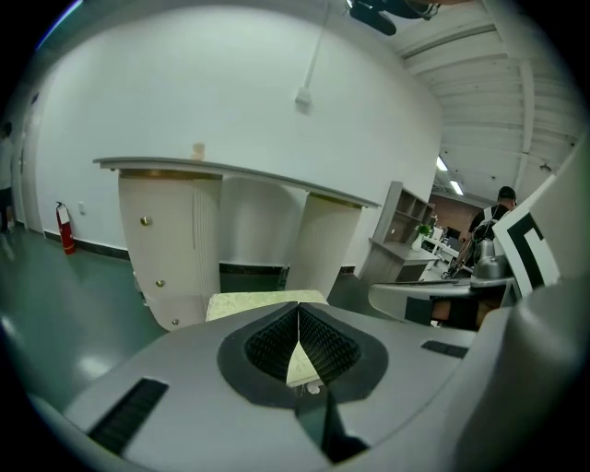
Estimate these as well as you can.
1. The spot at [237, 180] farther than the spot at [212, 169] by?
487 mm behind.
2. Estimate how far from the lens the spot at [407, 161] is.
It's roughly 1112 mm from the lens.
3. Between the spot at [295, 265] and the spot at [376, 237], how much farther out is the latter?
It's 529 mm farther away.
